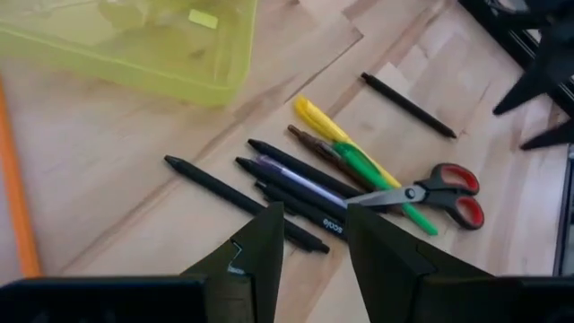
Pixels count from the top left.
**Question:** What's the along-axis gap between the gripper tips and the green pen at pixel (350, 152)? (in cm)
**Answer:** 16.8

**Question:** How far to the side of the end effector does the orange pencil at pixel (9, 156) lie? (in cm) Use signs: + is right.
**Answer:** -18.3

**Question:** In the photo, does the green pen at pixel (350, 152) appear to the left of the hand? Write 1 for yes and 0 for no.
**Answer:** 0

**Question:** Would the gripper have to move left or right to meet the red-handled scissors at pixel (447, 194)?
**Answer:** right

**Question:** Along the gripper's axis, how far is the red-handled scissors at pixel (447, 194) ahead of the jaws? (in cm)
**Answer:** 17.8

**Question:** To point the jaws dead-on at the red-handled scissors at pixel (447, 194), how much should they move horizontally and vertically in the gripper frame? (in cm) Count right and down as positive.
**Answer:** (15.5, 7.7)

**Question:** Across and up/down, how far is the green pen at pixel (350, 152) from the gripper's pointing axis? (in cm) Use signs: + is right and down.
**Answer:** (4.7, 2.9)

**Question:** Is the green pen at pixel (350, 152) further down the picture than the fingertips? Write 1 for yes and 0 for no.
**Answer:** 0

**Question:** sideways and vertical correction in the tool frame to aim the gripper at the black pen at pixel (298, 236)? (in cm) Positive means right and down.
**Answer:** (-0.4, 7.7)

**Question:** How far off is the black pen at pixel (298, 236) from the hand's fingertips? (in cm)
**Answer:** 12.7

